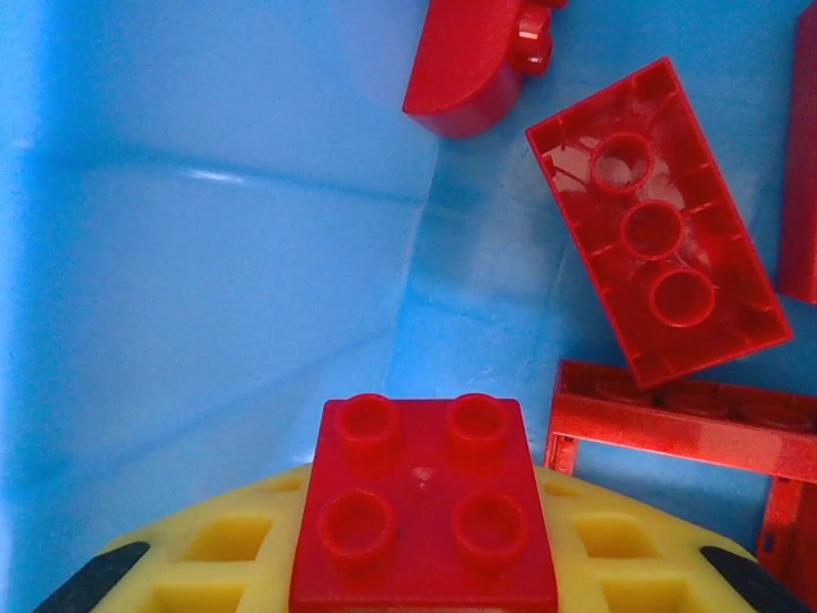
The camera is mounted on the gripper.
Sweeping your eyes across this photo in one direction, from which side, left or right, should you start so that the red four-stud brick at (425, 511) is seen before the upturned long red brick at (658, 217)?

left

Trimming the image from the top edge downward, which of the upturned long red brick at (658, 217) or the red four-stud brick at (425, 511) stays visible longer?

the red four-stud brick

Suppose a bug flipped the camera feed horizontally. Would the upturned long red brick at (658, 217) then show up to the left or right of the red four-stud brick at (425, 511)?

left

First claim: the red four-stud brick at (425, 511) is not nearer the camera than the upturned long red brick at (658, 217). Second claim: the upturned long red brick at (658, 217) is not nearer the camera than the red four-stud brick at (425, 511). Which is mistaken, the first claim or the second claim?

the first claim

